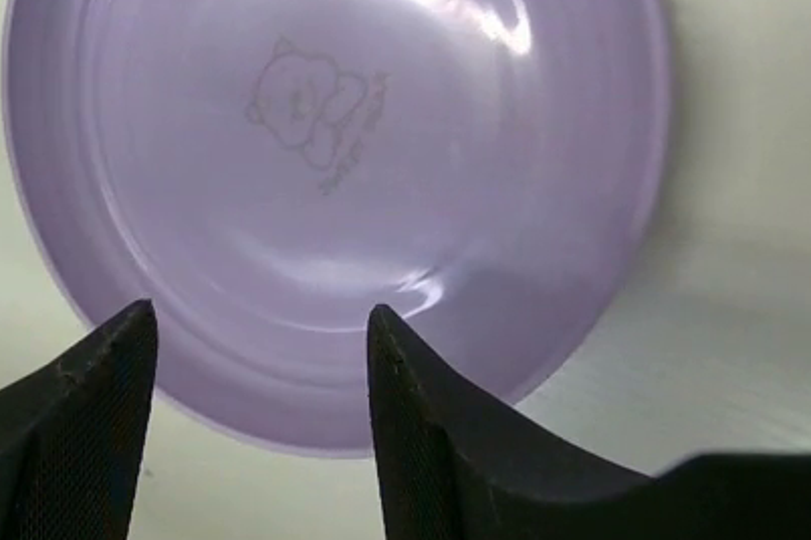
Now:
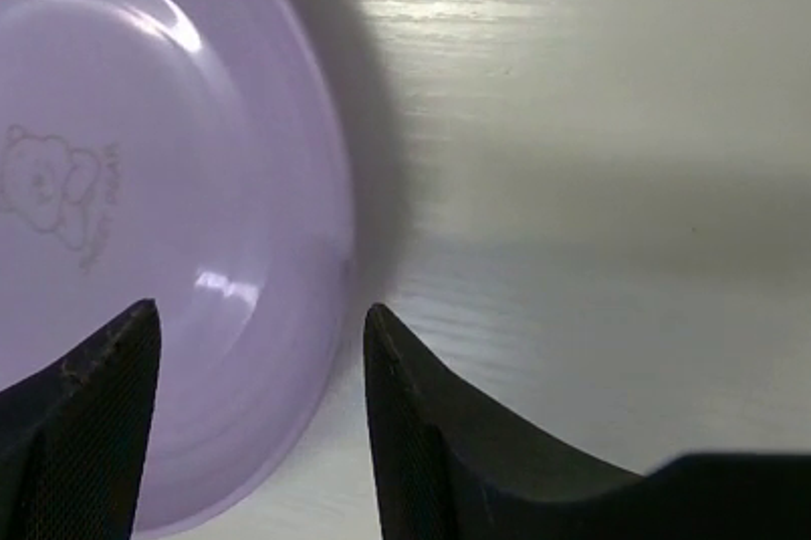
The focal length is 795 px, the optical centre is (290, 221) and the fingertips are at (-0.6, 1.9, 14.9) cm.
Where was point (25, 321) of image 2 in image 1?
[247, 231]
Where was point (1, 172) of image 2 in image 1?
[258, 83]
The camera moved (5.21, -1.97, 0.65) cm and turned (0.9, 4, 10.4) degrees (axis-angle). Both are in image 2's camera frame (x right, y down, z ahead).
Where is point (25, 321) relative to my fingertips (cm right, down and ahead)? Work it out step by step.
Same point in image 1: (247, 231)
Lens distortion: small
Without the rotation = (247, 231) rotated by (-0.9, -4, -10.4) degrees = (195, 256)
Shift in x = 195 - 25 = 170 px
Pixels from centre = 195 - 290 = -95 px
Depth = (focal length * move right - pixels from centre * move ahead) / shift = (795 * 5.21 - (-95) * 0.65) / 170 = (4141.95 - (-61.75)) / 170 = 4203.7 / 170 = 24.7 cm
Right of the camera = (x - centre x) * depth / focal length = (25 - 290) * 24.7 / 795 = -8.2 cm
Down from the camera = (y - centre y) * depth / focal length = (321 - 221) * 24.7 / 795 = 3.1 cm
Offset = (right, down, depth) - fingertips = (-8.2, 3.1, 24.7) - (-0.6, 1.9, 14.9) = (-7.6, 1.2, 9.8) cm
Would closing now pinch that exact spot? no
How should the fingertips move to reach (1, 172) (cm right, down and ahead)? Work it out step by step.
Same point in image 1: (258, 83)
Lens distortion: small
Without the rotation = (258, 83) rotated by (-0.9, -4, -10.4) degrees = (179, 108)
Shift in x = 179 - 1 = 178 px
Pixels from centre = 179 - 290 = -111 px
Depth = (focal length * move right - pixels from centre * move ahead) / shift = (795 * 5.21 - (-111) * 0.65) / 178 = (4141.95 - (-72.15)) / 178 = 4214.1 / 178 = 23.7 cm
Right of the camera = (x - centre x) * depth / focal length = (1 - 290) * 23.7 / 795 = -8.6 cm
Down from the camera = (y - centre y) * depth / focal length = (172 - 221) * 23.7 / 795 = -1.5 cm
Offset = (right, down, depth) - fingertips = (-8.6, -1.5, 23.7) - (-0.6, 1.9, 14.9) = (-8.0, -3.4, 8.8) cm
Would closing now pinch that exact spot? no
